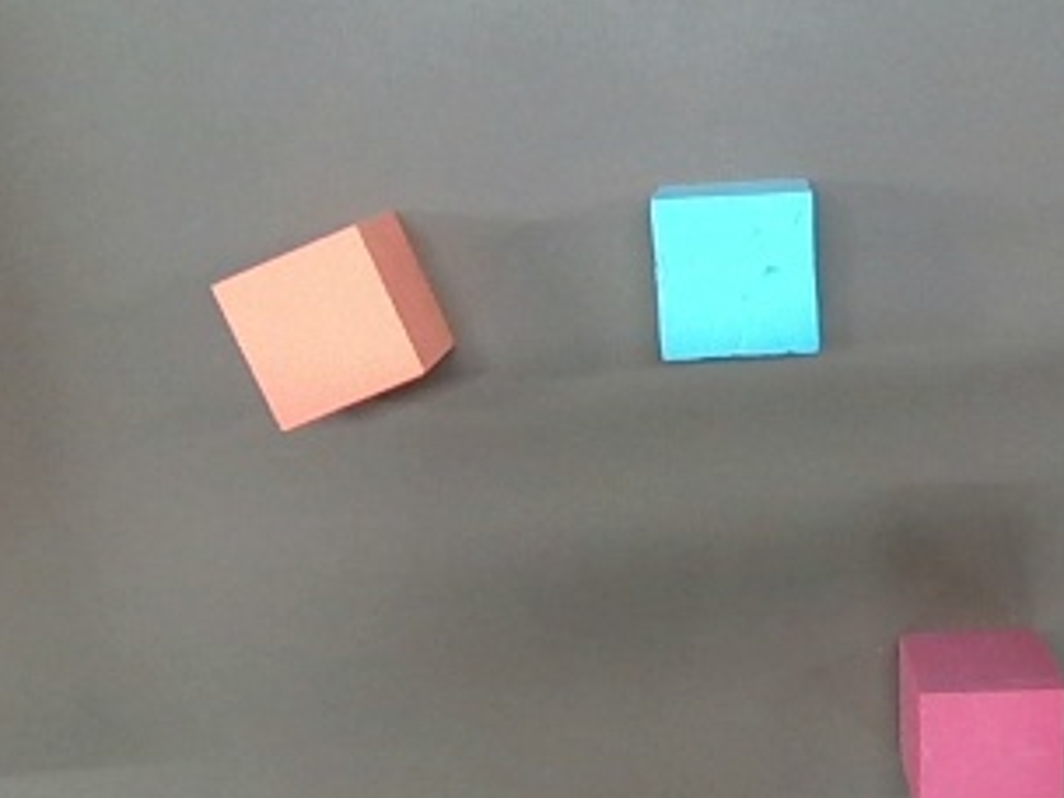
The orange cube seen at [341, 320] is roughly 7 centimeters across.
